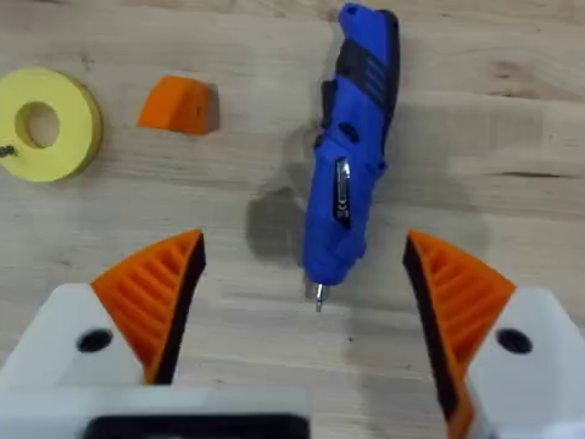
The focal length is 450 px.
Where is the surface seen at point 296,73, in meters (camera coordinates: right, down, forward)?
(0.003, -0.116, 0.352)

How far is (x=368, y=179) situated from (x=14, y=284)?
0.316 meters

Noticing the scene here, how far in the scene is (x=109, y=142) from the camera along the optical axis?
366mm

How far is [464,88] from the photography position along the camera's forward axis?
1.144ft

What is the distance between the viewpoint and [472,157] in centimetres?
35.7

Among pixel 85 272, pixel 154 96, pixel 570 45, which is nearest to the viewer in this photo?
pixel 154 96

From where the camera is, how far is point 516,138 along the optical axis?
35.3cm

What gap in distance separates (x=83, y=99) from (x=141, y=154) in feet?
0.195

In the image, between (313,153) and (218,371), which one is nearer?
(313,153)

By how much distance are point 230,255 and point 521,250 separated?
0.240m

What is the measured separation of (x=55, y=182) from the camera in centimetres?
37.2

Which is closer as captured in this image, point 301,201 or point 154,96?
point 154,96

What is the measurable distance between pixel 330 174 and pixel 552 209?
188 millimetres

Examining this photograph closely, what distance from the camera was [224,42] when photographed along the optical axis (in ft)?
1.150

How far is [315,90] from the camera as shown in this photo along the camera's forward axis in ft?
1.160

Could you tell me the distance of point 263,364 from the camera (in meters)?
0.390

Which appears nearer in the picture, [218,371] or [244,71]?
[244,71]

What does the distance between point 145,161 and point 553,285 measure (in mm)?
353

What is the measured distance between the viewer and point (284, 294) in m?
0.380

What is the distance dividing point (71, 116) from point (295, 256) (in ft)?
0.690

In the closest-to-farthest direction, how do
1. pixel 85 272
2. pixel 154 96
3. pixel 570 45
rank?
pixel 154 96 < pixel 570 45 < pixel 85 272

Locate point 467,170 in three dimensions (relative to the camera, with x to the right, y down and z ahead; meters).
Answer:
(0.141, -0.040, 0.358)

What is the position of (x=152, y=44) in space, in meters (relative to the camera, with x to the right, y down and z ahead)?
(-0.111, -0.140, 0.353)
